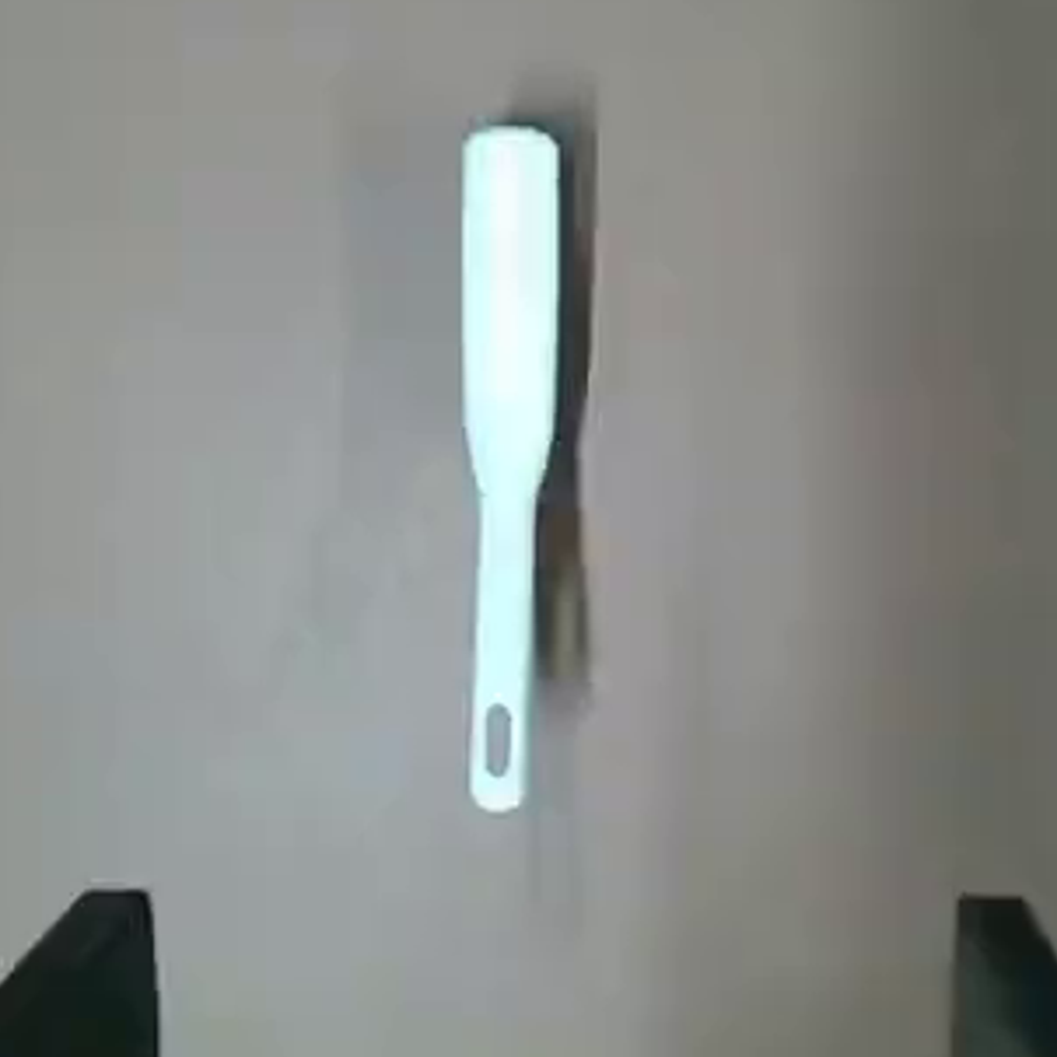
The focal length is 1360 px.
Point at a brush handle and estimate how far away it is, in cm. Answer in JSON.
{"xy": [509, 519], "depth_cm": 56.7}
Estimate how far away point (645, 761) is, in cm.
62.8
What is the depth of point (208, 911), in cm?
64.4
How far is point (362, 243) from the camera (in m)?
0.603
